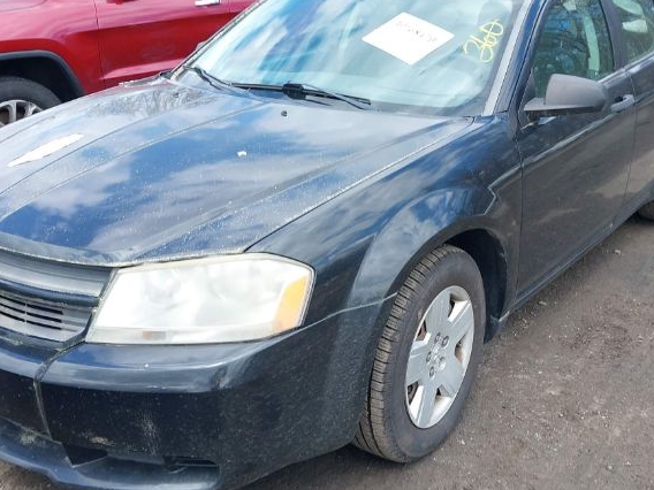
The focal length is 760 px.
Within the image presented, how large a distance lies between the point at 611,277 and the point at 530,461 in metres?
1.88

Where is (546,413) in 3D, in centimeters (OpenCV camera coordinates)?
(87, 67, 301)

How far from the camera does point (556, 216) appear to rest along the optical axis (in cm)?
328

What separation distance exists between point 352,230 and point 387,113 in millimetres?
789

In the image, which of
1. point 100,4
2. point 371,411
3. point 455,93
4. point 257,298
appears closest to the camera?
point 257,298

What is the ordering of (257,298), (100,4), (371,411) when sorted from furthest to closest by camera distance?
(100,4) → (371,411) → (257,298)

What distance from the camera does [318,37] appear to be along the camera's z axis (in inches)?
134

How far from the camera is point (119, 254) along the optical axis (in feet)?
6.89

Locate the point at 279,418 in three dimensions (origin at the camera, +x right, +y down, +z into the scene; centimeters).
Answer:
(-13, 49, 216)

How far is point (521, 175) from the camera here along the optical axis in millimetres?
2928

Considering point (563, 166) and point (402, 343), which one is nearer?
point (402, 343)

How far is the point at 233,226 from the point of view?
216cm

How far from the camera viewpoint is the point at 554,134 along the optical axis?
3.13 meters

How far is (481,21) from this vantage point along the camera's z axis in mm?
3174

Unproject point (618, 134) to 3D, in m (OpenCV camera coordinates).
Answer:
(1.46, -0.55, 3.72)

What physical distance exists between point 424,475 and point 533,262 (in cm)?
106

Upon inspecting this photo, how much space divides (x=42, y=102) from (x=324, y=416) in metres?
4.06

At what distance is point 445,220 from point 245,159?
0.69 m

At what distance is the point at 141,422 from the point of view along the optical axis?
81.3 inches

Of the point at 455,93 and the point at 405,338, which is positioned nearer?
the point at 405,338

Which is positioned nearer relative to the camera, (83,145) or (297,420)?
(297,420)

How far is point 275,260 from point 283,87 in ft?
4.33

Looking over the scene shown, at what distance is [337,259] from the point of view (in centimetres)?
221
